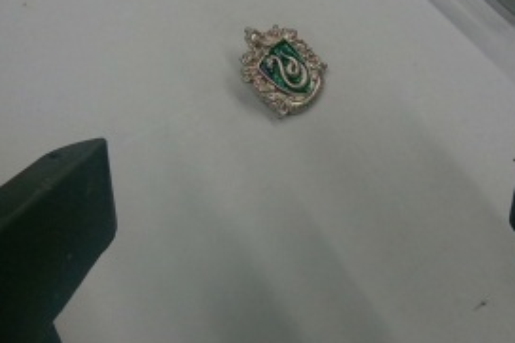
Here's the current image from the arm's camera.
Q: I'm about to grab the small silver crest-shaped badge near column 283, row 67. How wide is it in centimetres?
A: 3.9 cm.
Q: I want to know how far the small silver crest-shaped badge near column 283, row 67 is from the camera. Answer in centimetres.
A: 16.7 cm.
